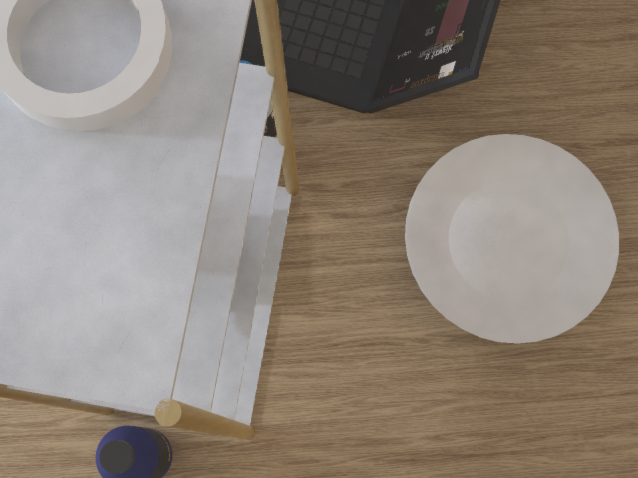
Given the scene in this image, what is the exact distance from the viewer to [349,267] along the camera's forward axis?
42.11 inches

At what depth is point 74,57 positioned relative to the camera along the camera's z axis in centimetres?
56.2

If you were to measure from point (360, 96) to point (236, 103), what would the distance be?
38.4 cm

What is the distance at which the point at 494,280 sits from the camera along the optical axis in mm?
1060

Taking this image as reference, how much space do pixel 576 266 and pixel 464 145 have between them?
183mm

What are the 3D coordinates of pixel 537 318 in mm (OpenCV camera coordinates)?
(239, 86, 1041)

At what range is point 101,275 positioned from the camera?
0.533 meters

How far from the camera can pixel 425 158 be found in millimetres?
1096

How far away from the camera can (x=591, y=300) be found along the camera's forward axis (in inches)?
40.82

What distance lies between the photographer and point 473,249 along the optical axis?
1.068 m

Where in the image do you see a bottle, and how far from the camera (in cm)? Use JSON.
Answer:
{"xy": [134, 453], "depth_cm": 89.5}

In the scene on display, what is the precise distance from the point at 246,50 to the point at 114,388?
2.197ft

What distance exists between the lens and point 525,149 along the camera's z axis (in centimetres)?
107.8

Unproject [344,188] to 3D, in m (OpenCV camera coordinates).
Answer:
(0.029, -0.058, 1.090)

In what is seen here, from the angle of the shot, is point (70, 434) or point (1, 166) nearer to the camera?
point (1, 166)

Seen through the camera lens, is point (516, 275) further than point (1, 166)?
Yes

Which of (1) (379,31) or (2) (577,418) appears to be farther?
(1) (379,31)

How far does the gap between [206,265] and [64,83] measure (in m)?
0.200
